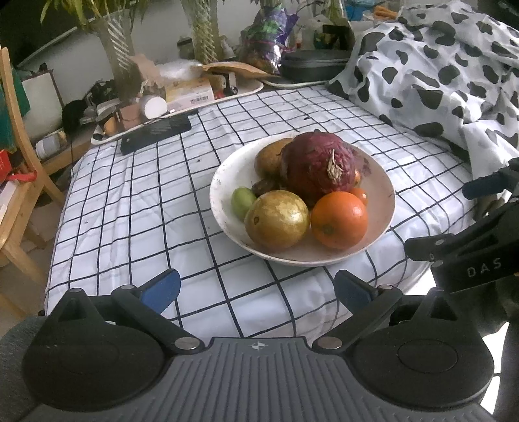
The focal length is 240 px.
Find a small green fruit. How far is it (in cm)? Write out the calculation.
Location: (243, 199)
Edge pixels: (233, 213), (248, 188)
Size in the image = sqrt((248 - 233)^2 + (213 - 188)^2) = 29 px
Real size: about 3.0 cm
Depth = focal length * real size / size in the image = 240 * 3.0 / 29 = 24.8 cm
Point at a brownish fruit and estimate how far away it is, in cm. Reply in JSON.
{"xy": [271, 159], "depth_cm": 26.8}
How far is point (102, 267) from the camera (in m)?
0.233
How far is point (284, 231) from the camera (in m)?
0.188
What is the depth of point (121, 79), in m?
0.495
